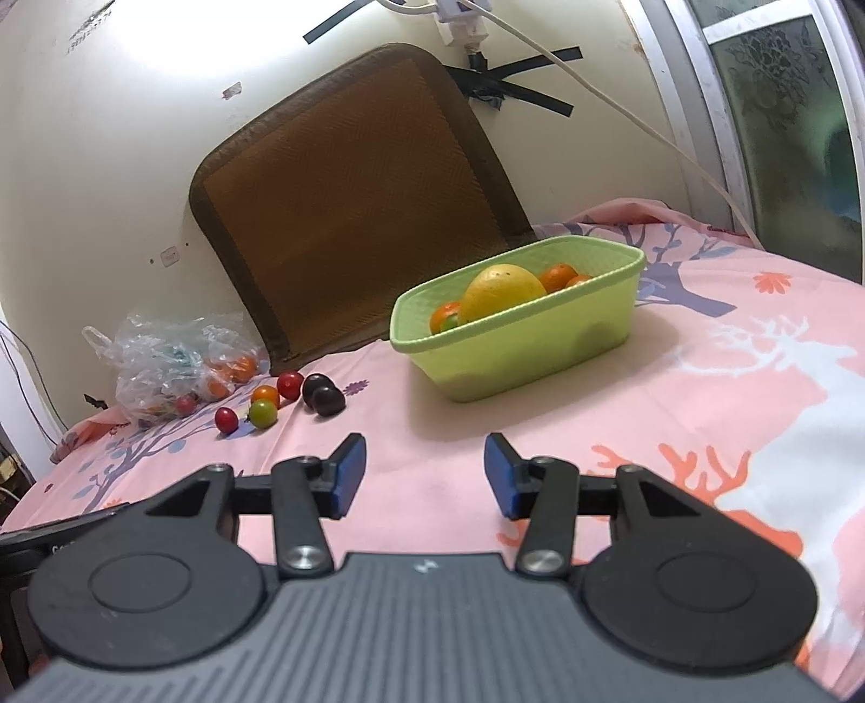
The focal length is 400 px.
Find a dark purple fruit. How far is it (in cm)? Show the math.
Pixel: (328, 401)
Endpoints: (311, 401), (345, 401)
Size in the image = 345 - 311 = 34 px
Actual size: about 2.8 cm
Depth = focal length * actual size / size in the image = 400 * 2.8 / 34 = 32.9 cm
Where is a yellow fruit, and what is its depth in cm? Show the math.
Pixel: (503, 286)
Endpoints: (460, 301), (534, 275)
Size in the image = sqrt((534 - 460)^2 + (301 - 275)^2) = 78 px
Actual size: about 5.1 cm
Depth = focal length * actual size / size in the image = 400 * 5.1 / 78 = 26.2 cm
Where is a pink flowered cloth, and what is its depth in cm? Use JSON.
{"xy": [734, 389], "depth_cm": 15.8}
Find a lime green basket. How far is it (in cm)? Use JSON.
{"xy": [479, 359], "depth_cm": 23.4}
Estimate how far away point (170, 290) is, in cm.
54.5
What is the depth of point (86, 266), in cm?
52.8
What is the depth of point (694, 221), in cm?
42.0
